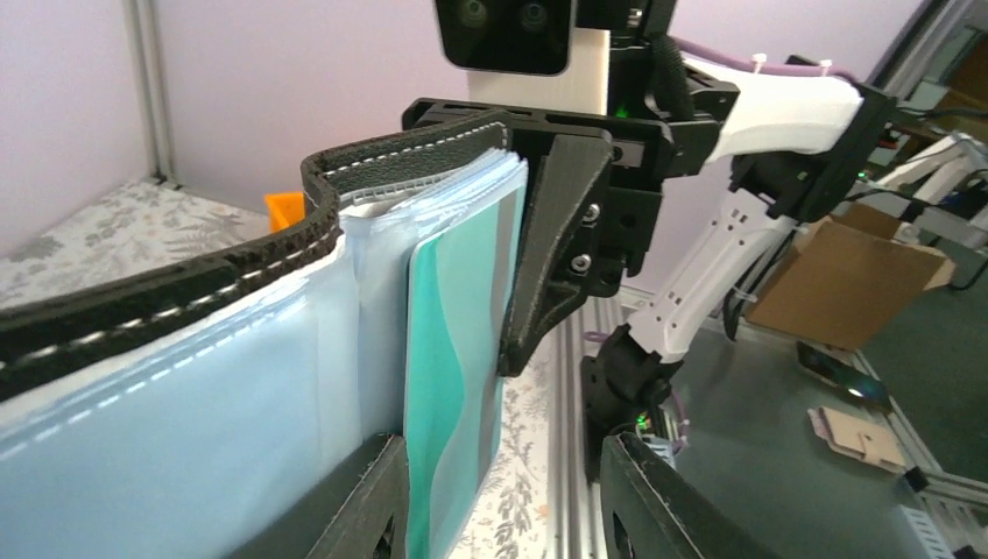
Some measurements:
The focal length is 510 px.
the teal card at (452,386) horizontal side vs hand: Left.
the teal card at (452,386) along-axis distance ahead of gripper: 1.1 centimetres.
